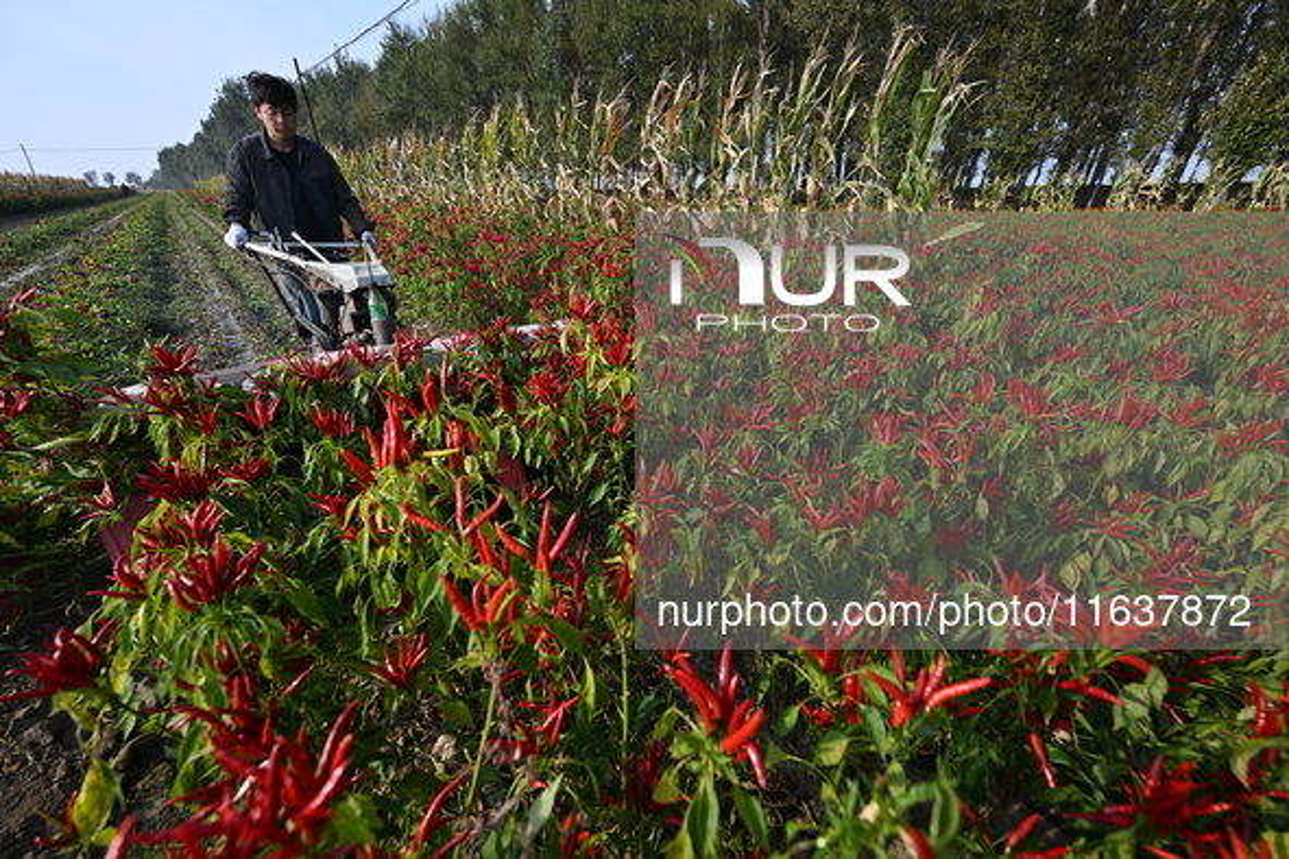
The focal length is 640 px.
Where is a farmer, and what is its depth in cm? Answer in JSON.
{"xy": [286, 177], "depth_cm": 228.4}
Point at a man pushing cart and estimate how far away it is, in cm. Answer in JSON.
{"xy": [306, 225], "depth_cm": 242.3}
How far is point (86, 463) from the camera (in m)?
1.265
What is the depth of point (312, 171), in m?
2.327
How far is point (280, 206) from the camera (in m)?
2.304
